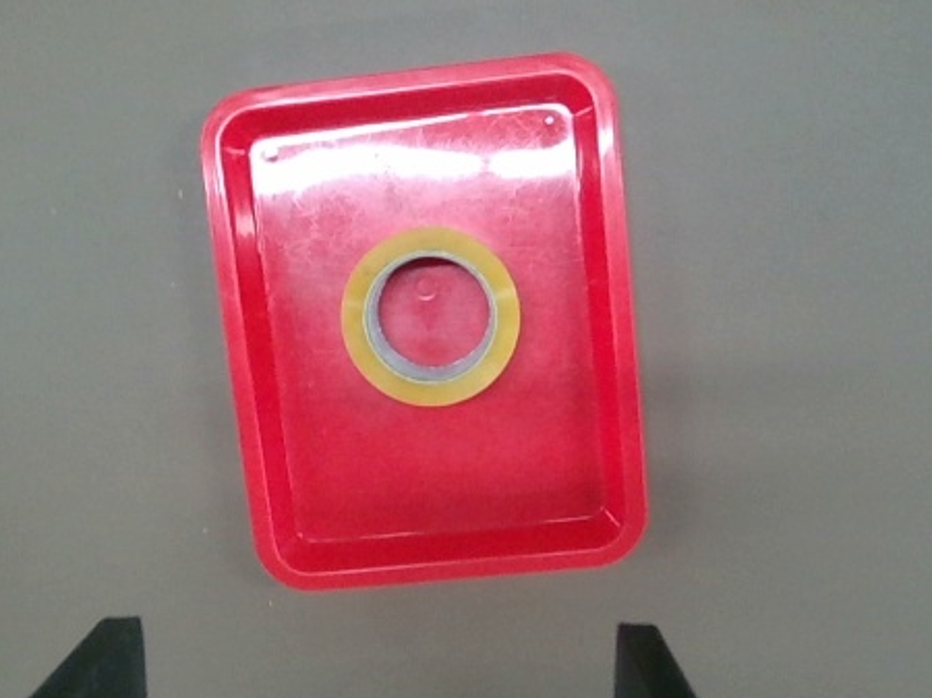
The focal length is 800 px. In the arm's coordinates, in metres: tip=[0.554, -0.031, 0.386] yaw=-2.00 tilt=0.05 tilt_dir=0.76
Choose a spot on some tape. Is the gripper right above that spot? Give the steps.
Tape: pixel (419, 384)
Spot straight below the gripper: (444, 393)
Error right in the image: about -0.016 m
Error up in the image: about 0.006 m
Image right, in the arm's axes = (cos(yaw), sin(yaw)) = (cos(-2.00), sin(-2.00)) = (-0.416, -0.909)
Image up, in the arm's axes = (-sin(yaw), cos(yaw)) = (0.909, -0.416)
Move = error right * image right + error up * image up = -0.016 * (-0.416, -0.909) + 0.006 * (0.909, -0.416) = (0.012, 0.012) m
New position = tip + move = (0.554, -0.031) + (0.012, 0.012) = (0.566, -0.019) m
Length of the move = sqrt(0.012^2 + 0.012^2) = 0.017 m
Lined up (within 0.02 m)? 0.017 < 0.02, so yes
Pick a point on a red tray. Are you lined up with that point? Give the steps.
Red tray: pixel (400, 467)
Spot straight below the gripper: (444, 393)
Error right in the image: about -0.033 m
Error up in the image: about -0.060 m
Image right, in the arm's axes = (cos(yaw), sin(yaw)) = (cos(-2.00), sin(-2.00)) = (-0.416, -0.909)
Image up, in the arm's axes = (-sin(yaw), cos(yaw)) = (0.909, -0.416)
Move = error right * image right + error up * image up = -0.033 * (-0.416, -0.909) + (-0.060) * (0.909, -0.416) = (-0.041, 0.055) m
New position = tip + move = (0.554, -0.031) + (-0.041, 0.055) = (0.513, 0.024) m
Length of the move = sqrt((-0.041)^2 + 0.055^2) = 0.069 m
Lined up (within 0.02 m)? 0.069 >= 0.02, so no
